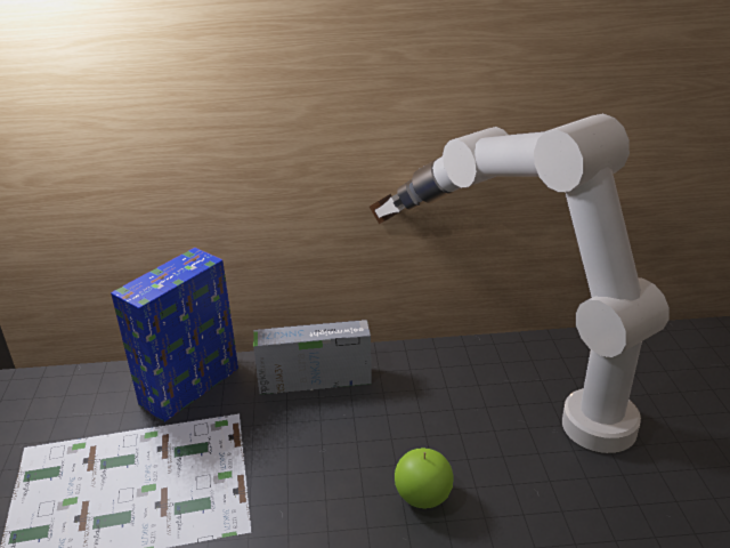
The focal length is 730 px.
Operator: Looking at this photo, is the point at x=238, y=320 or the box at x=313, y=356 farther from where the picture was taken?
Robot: The point at x=238, y=320.
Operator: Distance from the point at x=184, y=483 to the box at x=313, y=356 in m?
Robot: 0.25 m.
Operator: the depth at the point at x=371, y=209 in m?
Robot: 1.27 m.
